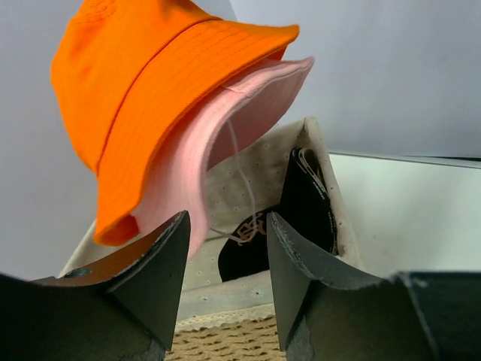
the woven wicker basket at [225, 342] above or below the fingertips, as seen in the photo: Below
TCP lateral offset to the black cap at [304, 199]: Right 70mm
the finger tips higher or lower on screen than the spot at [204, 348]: Higher
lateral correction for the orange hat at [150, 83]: Left
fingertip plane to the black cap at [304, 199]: 96mm
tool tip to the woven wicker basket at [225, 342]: 219mm
